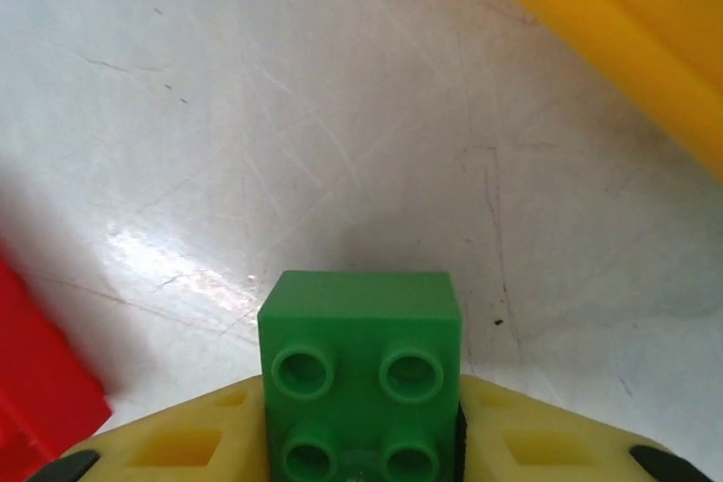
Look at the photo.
### Suppose wrapping paper unrolled sideways across the frame reached the green brick at pixel (360, 355) first and the red brick at pixel (26, 367) second. Which edge, left or right, did it start at?
Right.

### Would packing the red brick at pixel (26, 367) away shrink the tally of items left of the gripper in the camera's view?
Yes.

